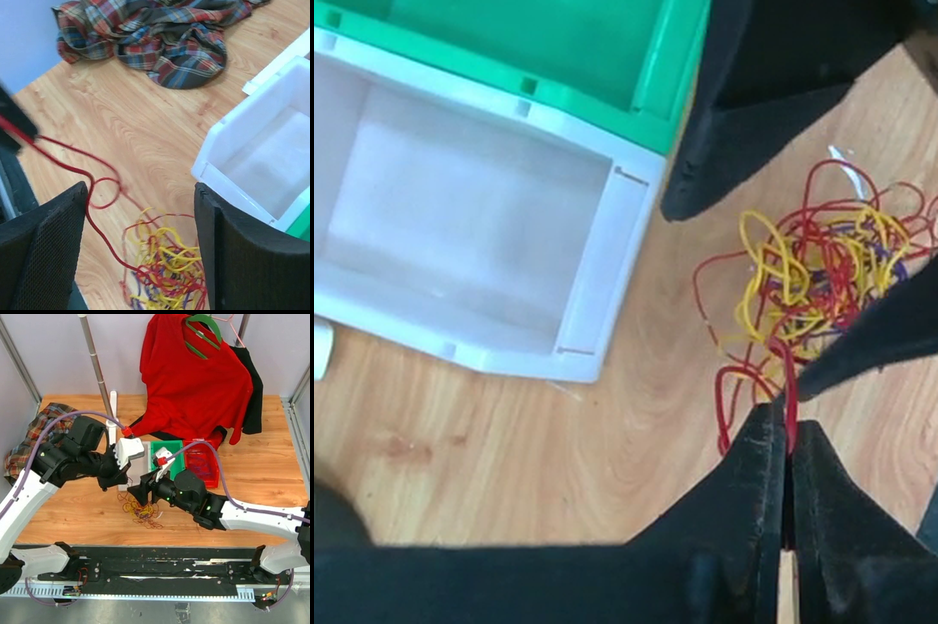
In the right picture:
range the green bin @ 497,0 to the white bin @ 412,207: 119 mm
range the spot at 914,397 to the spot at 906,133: 144 mm
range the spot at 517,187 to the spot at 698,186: 243 mm
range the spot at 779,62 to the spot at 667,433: 278 mm
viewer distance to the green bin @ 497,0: 419 mm
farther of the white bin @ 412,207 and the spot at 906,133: The white bin @ 412,207
